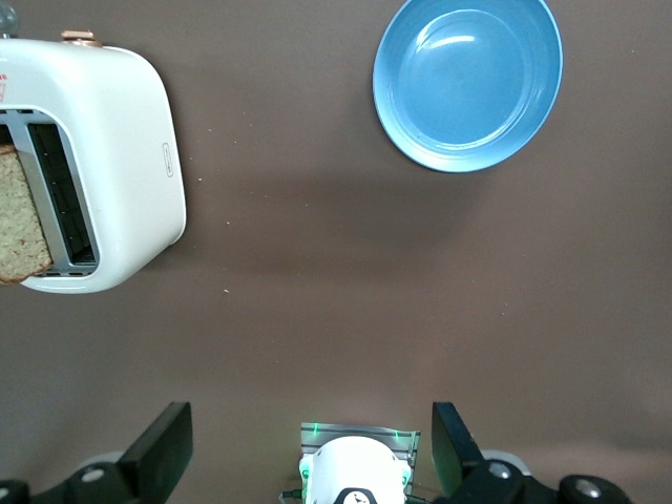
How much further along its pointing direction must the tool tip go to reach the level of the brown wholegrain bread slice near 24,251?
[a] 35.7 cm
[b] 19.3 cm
b
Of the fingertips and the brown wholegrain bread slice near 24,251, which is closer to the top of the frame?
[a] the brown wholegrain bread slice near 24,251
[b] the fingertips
a
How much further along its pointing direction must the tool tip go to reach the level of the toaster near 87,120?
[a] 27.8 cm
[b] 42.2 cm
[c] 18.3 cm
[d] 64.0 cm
c
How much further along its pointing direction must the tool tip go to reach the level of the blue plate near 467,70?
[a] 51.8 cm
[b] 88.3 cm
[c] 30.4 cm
c
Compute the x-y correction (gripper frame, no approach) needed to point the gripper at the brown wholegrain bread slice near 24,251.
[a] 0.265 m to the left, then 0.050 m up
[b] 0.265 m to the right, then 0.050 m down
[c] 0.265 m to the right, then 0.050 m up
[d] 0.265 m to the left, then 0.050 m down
a
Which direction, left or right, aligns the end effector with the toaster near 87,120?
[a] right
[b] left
b
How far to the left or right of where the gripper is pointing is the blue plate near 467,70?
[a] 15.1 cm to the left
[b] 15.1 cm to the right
b
